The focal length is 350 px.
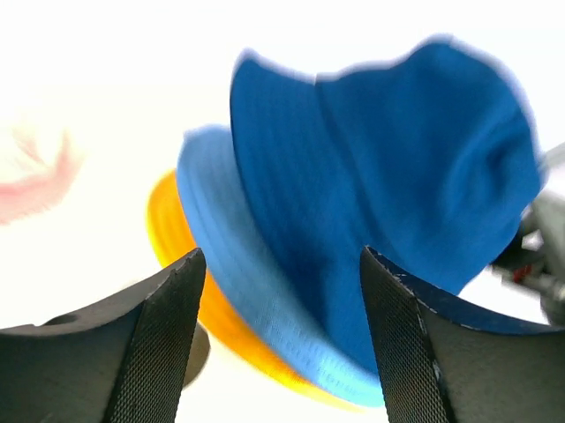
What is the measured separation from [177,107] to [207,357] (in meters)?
0.453

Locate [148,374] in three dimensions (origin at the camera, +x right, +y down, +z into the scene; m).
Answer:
(-0.035, 0.041, 0.089)

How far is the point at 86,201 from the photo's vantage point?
0.528 m

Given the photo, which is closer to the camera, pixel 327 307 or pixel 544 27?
pixel 327 307

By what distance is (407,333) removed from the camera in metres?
0.094

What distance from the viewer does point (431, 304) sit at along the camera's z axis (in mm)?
86

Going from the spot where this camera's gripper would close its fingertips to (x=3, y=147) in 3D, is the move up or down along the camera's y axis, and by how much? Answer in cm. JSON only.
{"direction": "up", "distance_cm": 10.9}

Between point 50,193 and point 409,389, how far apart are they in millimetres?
547

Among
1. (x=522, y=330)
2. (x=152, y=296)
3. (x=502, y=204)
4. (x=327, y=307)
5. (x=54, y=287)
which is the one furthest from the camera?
(x=54, y=287)

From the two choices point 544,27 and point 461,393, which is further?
point 544,27

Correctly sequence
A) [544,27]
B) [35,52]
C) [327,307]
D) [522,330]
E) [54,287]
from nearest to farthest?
[522,330], [327,307], [54,287], [35,52], [544,27]

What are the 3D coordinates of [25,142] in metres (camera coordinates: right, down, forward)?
(-0.377, -0.104, 0.494)

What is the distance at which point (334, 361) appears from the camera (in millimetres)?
186

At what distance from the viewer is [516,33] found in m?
0.576

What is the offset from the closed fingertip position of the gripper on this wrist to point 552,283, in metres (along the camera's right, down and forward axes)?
(0.230, 0.042, 0.143)

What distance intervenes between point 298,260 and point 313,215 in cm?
2.6

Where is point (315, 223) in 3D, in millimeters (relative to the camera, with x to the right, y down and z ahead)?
(16, 5, 187)

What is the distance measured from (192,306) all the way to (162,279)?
2.7 centimetres

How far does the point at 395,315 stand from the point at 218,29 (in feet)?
1.843

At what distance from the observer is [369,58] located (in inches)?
23.50

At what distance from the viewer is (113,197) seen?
55.8 cm

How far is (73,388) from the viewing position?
6.0cm

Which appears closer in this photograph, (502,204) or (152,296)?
(152,296)

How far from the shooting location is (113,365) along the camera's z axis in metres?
0.071

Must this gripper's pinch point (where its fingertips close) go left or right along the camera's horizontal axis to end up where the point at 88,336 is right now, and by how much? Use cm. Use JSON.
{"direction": "left", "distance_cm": 3.4}

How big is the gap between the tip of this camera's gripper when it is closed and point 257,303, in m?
0.041

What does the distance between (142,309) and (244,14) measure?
1.806 feet
